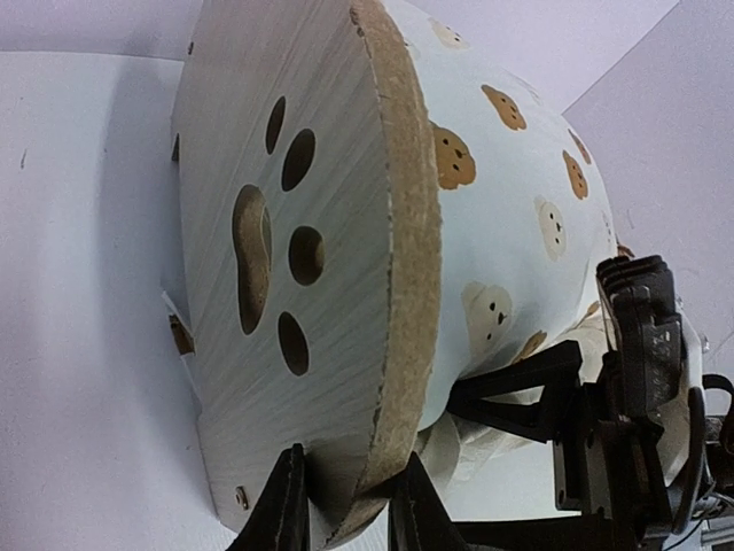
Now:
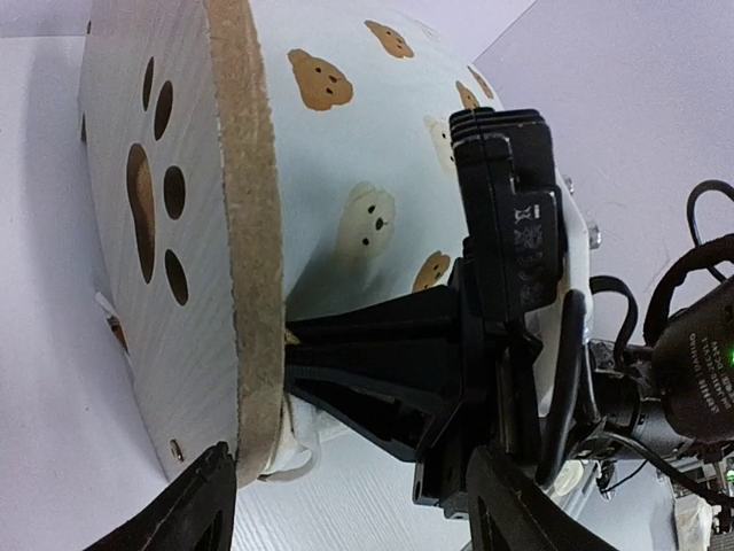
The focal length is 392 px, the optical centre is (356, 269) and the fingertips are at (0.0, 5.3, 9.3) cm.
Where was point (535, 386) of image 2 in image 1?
[660, 462]
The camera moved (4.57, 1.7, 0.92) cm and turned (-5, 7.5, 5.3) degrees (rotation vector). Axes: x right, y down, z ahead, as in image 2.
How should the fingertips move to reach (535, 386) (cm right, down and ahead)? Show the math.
Same point in image 1: (660, 462)
Lens distortion: too large to triangulate
Estimated depth: about 11.8 cm
Right of the camera: about 6.0 cm
Down from the camera: about 3.9 cm
Offset = (right, down, depth) - fingertips = (6.0, 3.9, 11.8) - (0.0, 5.3, 9.3) = (6.0, -1.4, 2.5) cm
Is that point where the fingertips would close? no
